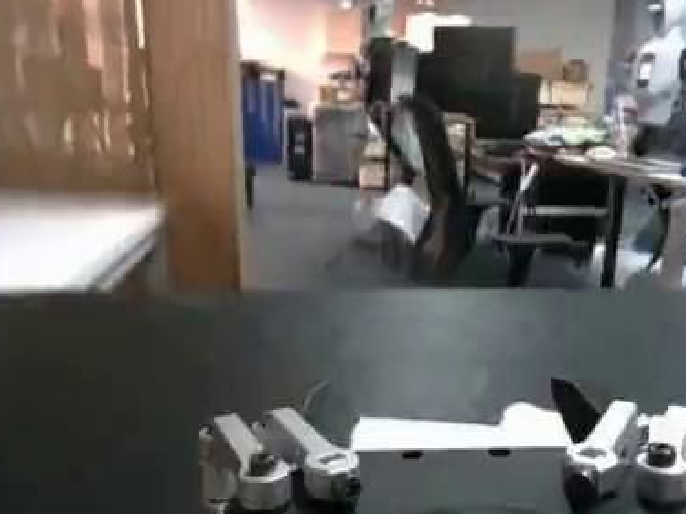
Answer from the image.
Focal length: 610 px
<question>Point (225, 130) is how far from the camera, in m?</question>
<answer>1.085 metres</answer>
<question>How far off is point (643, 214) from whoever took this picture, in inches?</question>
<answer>124.0 inches</answer>
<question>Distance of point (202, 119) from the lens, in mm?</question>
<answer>1138 millimetres</answer>
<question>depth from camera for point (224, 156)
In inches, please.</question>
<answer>43.6 inches</answer>
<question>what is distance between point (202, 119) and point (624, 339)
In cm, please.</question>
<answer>88.3 centimetres</answer>
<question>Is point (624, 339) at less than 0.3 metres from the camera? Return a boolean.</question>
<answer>false</answer>
